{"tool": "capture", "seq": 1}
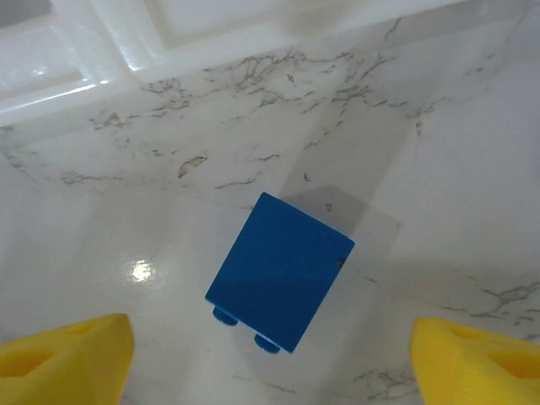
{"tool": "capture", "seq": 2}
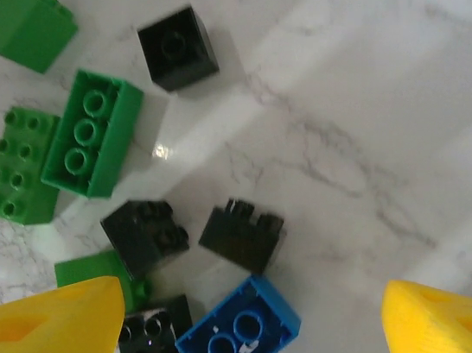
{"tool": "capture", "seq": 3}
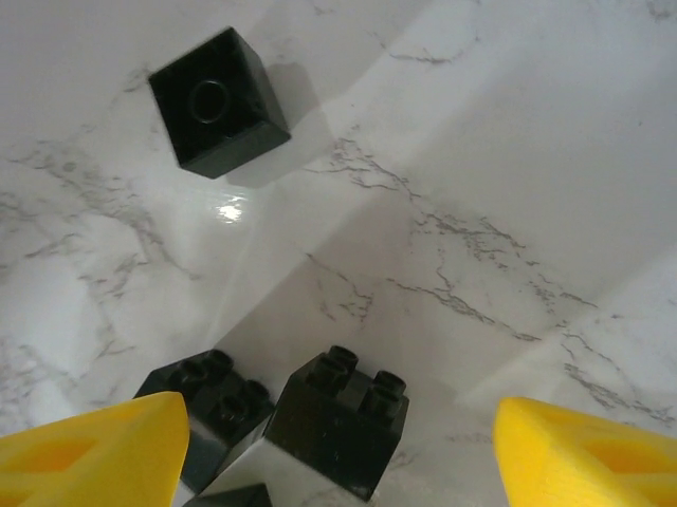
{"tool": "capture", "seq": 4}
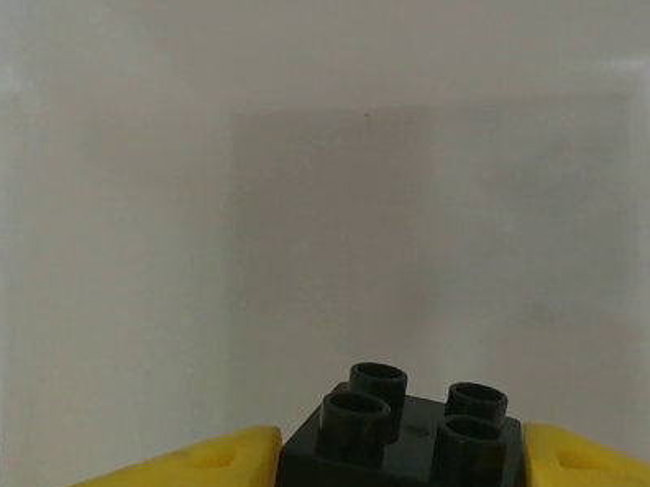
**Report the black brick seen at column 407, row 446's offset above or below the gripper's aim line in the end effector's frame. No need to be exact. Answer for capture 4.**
0.01 metres up

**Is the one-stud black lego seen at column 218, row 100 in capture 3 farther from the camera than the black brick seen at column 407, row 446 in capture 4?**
yes

